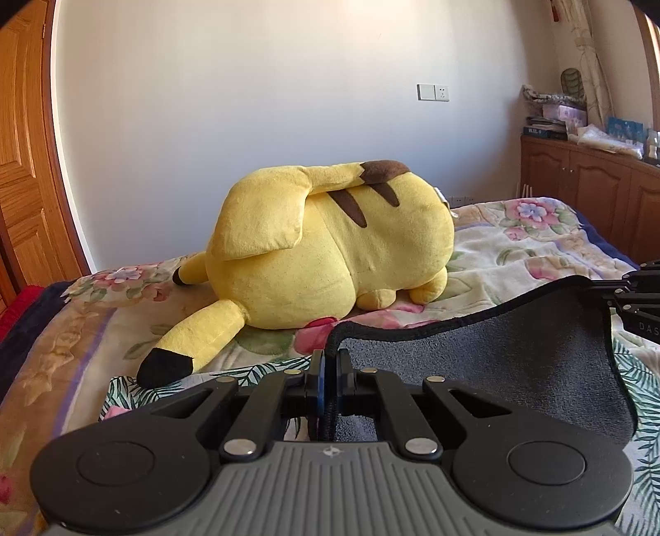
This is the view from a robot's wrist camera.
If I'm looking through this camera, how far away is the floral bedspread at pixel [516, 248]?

60.4 cm

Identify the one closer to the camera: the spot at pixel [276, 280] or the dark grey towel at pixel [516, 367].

the dark grey towel at pixel [516, 367]

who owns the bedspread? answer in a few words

can't tell from the photo

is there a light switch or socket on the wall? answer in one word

yes

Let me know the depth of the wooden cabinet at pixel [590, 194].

100.7 cm

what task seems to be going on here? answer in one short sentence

a gripper seems to be handling a dark grey cloth over a bed.

